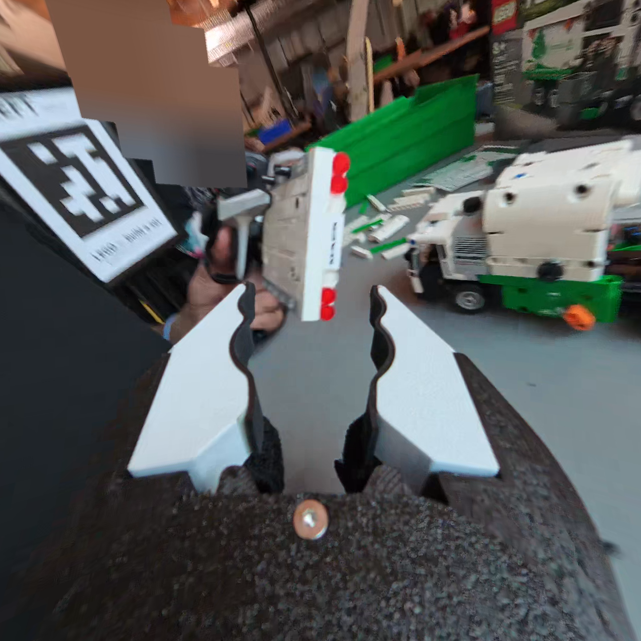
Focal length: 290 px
Which of the point at column 52, row 472 and the green bin @ column 401, row 138 is the camera farther from? Reply in plain English. Answer: The green bin @ column 401, row 138 is the farther one.
How far back from the lens is the printed box @ column 571, row 44? Reply in plain English. Answer: About 355 millimeters.
the depth at the point at column 465, row 25? Reply in plain English. Answer: The camera is 4250 millimeters from the point at column 465, row 25.
depth from camera for the point at column 229, row 446
Reply in plain English. Answer: Roughly 68 millimeters.
